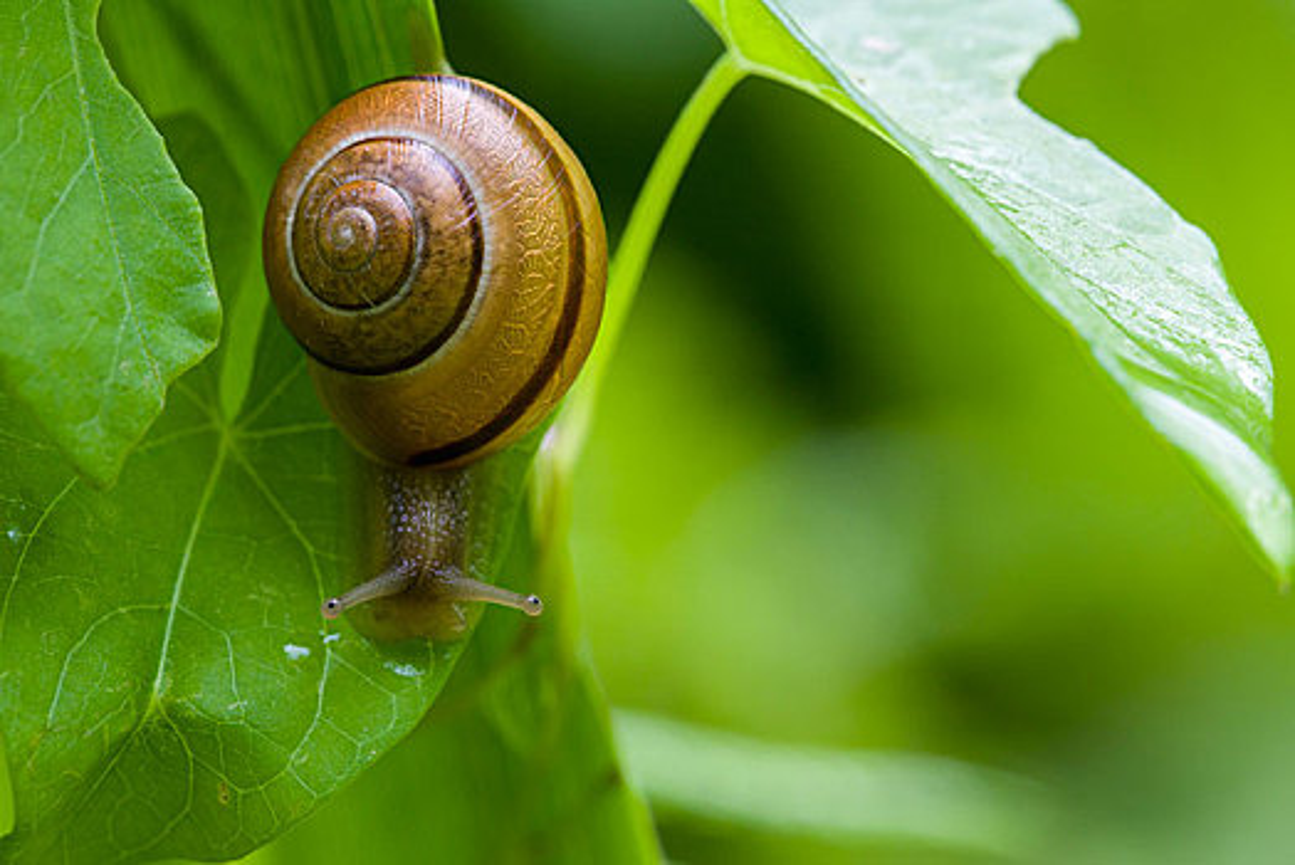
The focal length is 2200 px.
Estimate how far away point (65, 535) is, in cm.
9.8
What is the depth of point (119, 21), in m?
0.105
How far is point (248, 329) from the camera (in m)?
0.111
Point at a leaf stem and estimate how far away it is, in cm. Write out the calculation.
Pixel: (631, 275)
Edges: (537, 527), (725, 53)
Size in pixels = √((725 - 537)² + (527 - 53)²) = 510 px
Actual size ≈ 2.8 cm
Depth = focal length × actual size / size in pixels = 2200 × 2.8 / 510 = 12.1 cm
